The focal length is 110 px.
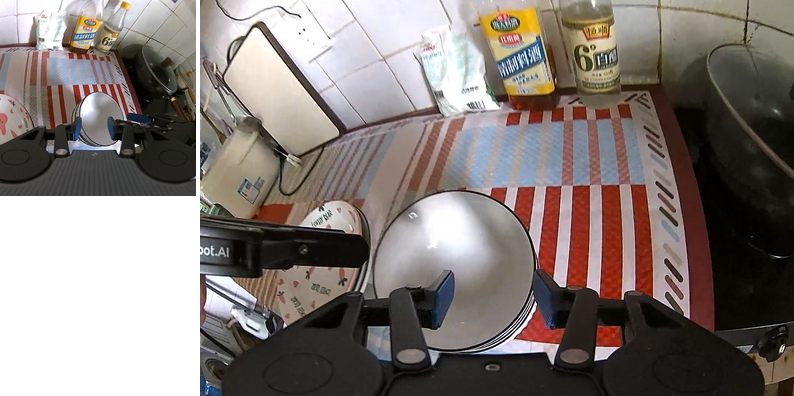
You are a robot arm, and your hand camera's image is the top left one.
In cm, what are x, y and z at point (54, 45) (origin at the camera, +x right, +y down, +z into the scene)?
(-15.2, -18.3, 34.1)

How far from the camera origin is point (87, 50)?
40.8 cm

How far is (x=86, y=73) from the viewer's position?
0.386m

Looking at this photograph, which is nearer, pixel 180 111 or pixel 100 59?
pixel 180 111

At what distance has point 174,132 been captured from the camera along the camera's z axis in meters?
0.145

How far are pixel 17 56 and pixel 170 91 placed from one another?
592 mm

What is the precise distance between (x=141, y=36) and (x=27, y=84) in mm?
526

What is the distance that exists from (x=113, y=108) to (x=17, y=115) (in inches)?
9.17

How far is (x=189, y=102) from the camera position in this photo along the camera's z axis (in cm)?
75.4

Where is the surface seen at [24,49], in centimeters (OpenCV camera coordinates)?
(-27.0, -17.8, 32.0)

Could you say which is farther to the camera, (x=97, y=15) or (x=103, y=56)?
(x=103, y=56)

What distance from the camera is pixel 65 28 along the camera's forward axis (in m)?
0.322

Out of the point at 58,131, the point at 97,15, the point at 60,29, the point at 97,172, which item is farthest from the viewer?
the point at 60,29

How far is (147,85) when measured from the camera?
0.426 m

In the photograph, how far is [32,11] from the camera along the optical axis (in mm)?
232

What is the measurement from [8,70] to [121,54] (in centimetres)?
53.1

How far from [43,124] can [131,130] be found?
0.248 meters

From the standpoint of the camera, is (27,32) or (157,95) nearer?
(27,32)

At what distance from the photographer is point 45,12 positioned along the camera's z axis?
0.252 metres

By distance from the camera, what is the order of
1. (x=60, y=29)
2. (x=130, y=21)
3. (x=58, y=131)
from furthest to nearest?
(x=130, y=21) → (x=60, y=29) → (x=58, y=131)

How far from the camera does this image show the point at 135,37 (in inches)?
18.36

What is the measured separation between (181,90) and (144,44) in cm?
46.1

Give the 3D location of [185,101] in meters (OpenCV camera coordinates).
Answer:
(0.739, 0.035, 0.736)
